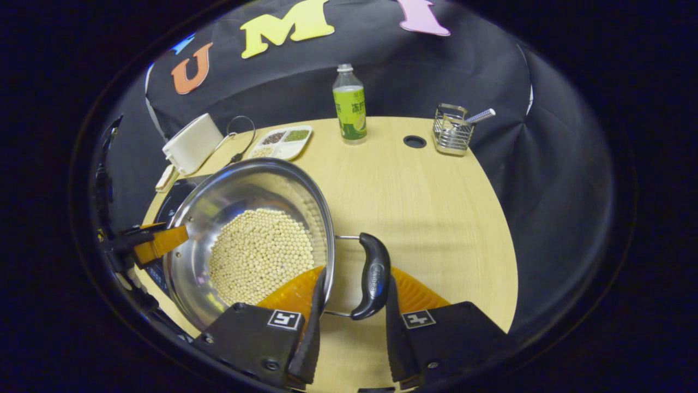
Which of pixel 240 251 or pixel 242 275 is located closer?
pixel 242 275

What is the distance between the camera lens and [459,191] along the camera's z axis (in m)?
0.281

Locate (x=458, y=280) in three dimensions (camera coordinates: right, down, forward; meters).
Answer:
(0.150, 0.126, 0.186)

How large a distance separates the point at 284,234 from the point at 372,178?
19.1 cm

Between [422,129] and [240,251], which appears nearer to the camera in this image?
[240,251]

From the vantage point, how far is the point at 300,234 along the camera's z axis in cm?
21.6

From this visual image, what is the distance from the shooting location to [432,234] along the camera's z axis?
238mm

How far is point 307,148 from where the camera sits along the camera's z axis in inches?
16.09

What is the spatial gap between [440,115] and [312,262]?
403 mm

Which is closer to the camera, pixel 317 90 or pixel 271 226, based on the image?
pixel 271 226

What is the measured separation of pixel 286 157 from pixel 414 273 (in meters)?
0.362

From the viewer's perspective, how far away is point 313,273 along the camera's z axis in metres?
0.124

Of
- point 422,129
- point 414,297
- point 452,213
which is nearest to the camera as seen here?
point 414,297

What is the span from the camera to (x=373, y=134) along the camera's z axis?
0.418 m

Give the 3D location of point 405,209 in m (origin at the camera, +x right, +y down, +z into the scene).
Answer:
(0.088, 0.016, 0.272)

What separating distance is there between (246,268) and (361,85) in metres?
0.408

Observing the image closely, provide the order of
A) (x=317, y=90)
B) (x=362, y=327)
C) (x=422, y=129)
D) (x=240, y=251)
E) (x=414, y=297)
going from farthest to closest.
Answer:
(x=317, y=90) → (x=422, y=129) → (x=240, y=251) → (x=362, y=327) → (x=414, y=297)

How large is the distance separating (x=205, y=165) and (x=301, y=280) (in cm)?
61.4

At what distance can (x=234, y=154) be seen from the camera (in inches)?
17.58

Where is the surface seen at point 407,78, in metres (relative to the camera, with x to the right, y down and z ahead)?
(0.191, -0.472, 0.433)

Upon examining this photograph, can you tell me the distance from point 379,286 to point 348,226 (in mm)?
163

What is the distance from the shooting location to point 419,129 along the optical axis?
420mm

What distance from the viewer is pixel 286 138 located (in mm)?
423
